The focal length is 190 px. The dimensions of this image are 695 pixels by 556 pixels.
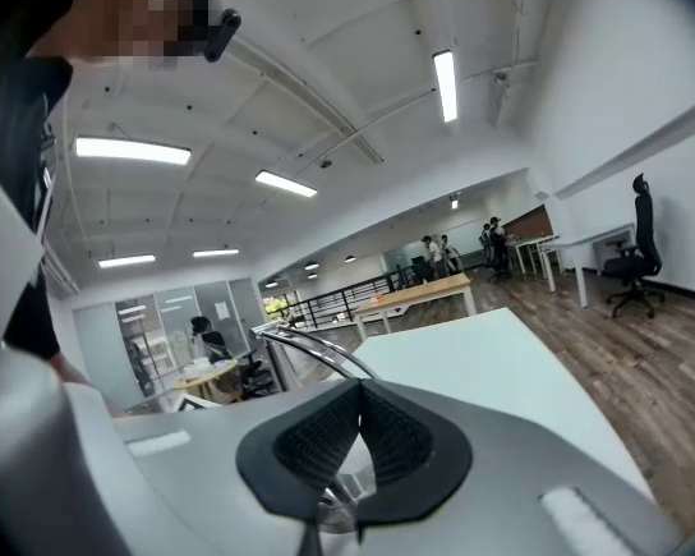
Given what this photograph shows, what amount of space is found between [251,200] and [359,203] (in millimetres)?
2585

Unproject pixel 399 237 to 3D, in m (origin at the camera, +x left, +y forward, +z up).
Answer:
(-1.468, 5.300, 1.178)

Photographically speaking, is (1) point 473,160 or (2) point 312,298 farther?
(2) point 312,298

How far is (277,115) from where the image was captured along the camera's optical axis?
7.299ft

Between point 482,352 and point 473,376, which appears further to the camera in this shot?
point 482,352

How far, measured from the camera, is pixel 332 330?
489.4cm

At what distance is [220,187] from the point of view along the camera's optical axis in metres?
3.38

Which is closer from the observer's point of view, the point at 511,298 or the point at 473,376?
the point at 473,376

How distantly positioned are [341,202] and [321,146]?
1440mm

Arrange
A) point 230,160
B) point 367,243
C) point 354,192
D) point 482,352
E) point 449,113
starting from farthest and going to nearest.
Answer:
point 367,243 > point 354,192 > point 230,160 > point 449,113 > point 482,352

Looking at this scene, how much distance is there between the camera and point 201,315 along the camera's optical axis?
184.01 inches

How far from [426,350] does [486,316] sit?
11.61 inches

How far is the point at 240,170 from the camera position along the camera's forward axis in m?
3.15

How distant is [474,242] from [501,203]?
144.8cm

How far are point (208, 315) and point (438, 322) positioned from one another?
5.80m

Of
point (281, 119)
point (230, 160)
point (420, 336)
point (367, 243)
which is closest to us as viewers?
point (420, 336)

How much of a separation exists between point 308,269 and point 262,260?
6.297ft

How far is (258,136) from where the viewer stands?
2.49 metres

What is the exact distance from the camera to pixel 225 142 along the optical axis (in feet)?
7.73

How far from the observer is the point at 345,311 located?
4883 millimetres

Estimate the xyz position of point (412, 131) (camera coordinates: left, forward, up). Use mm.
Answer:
(-1140, 2939, 2728)

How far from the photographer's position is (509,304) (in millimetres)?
2298

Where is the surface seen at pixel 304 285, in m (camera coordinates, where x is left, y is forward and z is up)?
(1.296, 5.763, -0.228)
